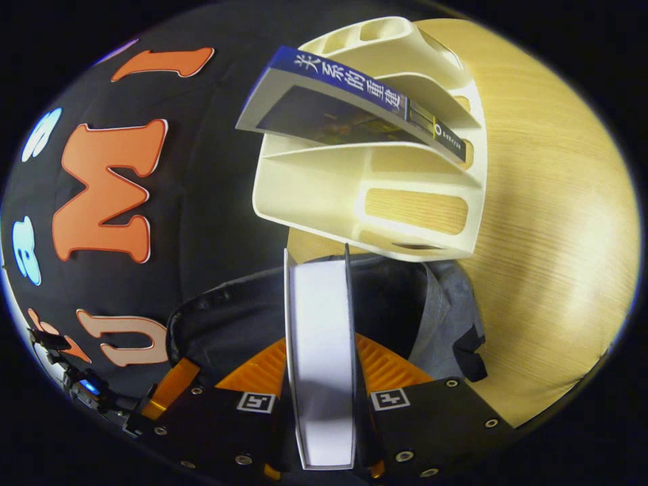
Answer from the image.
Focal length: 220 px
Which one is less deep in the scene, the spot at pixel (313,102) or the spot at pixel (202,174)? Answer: the spot at pixel (313,102)
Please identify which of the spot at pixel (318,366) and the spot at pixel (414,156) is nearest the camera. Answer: the spot at pixel (318,366)
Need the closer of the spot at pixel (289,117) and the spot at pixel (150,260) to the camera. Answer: the spot at pixel (289,117)
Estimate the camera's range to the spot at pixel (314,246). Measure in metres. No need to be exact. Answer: 0.51 metres
